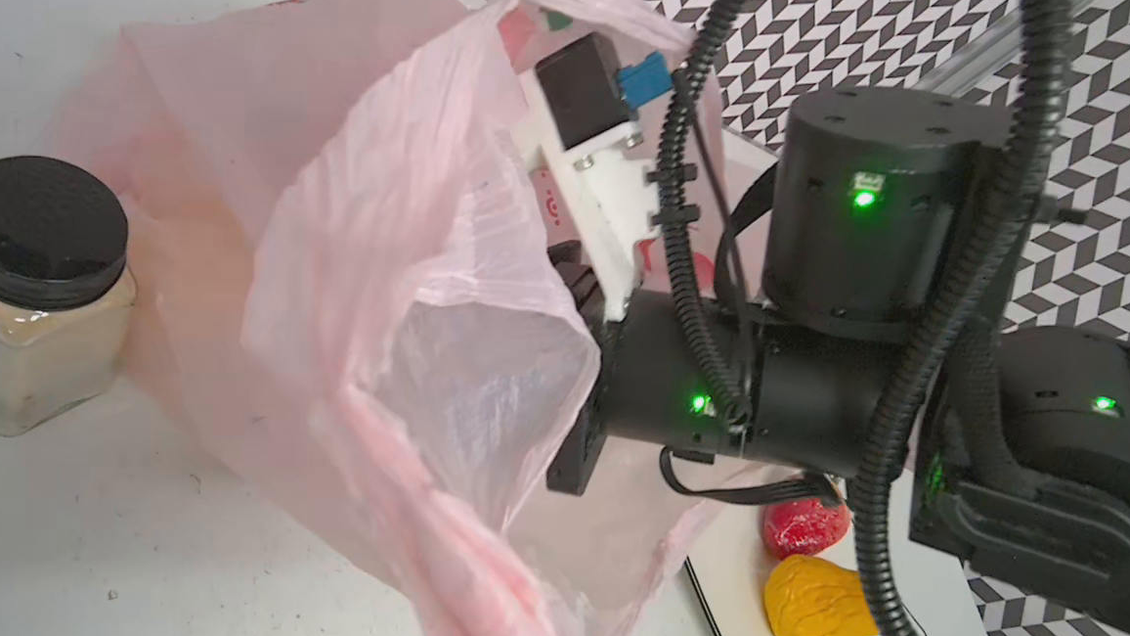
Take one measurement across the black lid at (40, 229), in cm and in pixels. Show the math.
Actual size ≈ 4.3 cm
Opposite edges: (16, 305), (62, 162)
Apparent size = √((62 - 16)² + (305 - 162)²) = 150 px
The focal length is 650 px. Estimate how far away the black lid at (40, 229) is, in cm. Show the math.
Distance = focal length · actual size / apparent size = 650 · 4.3 / 150 = 18.6 cm
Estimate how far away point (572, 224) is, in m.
0.237
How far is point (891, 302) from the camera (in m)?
0.191
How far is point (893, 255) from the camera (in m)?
0.184
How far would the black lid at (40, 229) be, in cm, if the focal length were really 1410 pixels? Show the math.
Distance = focal length · actual size / apparent size = 1410 · 4.3 / 150 = 40.4 cm
